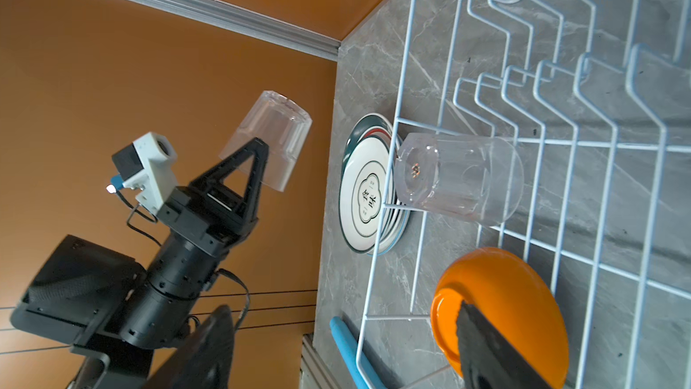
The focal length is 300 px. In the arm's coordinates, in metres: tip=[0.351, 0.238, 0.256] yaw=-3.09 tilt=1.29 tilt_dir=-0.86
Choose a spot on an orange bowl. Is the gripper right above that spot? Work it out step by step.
Orange bowl: pixel (487, 278)
Going straight down, the gripper lands at: (680, 298)
Error right in the image: about -0.091 m
Error up in the image: about 0.012 m
Image right, in the arm's axes = (cos(yaw), sin(yaw)) = (cos(-3.09), sin(-3.09)) = (-0.999, -0.052)
Image up, in the arm's axes = (-sin(yaw), cos(yaw)) = (0.052, -0.999)
Move = error right * image right + error up * image up = -0.091 * (-0.999, -0.052) + 0.012 * (0.052, -0.999) = (0.092, -0.007) m
Target = tip + move = (0.351, 0.238) + (0.092, -0.007) = (0.443, 0.231) m
Distance to move = sqrt(0.092^2 + (-0.007)^2) = 0.092 m
Lined up (within 0.02 m)? 0.092 >= 0.02, so no
